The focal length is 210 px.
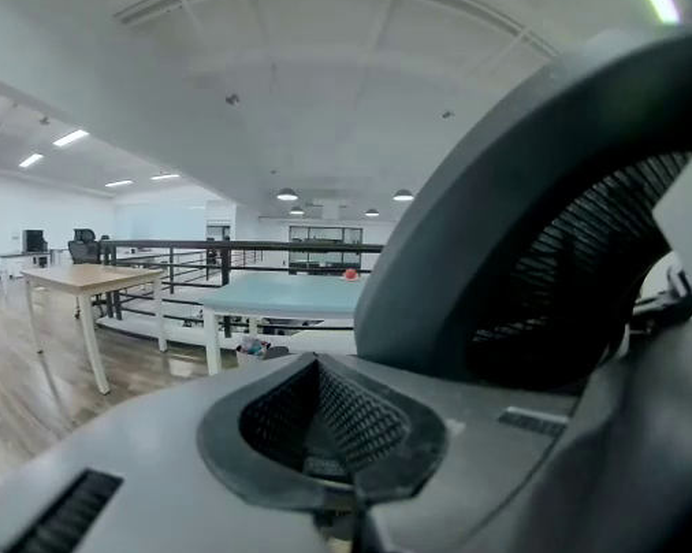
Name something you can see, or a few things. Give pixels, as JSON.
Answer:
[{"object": "backrest", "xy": [531, 273]}]

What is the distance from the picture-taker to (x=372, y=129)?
397.2 cm

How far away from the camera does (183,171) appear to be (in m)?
2.64

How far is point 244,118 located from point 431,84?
364.3 centimetres

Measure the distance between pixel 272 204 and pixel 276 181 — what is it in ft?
4.66

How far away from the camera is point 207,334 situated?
0.86 metres

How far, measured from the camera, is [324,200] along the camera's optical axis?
26.160 ft

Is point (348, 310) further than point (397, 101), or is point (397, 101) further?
point (397, 101)

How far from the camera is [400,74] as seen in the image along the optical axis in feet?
7.89

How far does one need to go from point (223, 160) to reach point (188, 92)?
187.8 centimetres

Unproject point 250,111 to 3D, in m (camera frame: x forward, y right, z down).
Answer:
(3.022, -1.778, -3.237)

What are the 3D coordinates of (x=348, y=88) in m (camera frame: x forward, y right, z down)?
(2.741, 0.154, -3.205)

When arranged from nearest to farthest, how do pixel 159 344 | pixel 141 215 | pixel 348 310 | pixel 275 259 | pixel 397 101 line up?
pixel 348 310 → pixel 159 344 → pixel 397 101 → pixel 141 215 → pixel 275 259

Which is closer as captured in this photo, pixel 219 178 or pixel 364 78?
pixel 364 78

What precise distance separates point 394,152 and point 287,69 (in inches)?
140.20

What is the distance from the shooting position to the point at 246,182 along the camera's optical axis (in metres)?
5.32

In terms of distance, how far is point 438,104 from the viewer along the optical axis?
307.2 cm

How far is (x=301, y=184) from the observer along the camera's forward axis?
6.95 meters
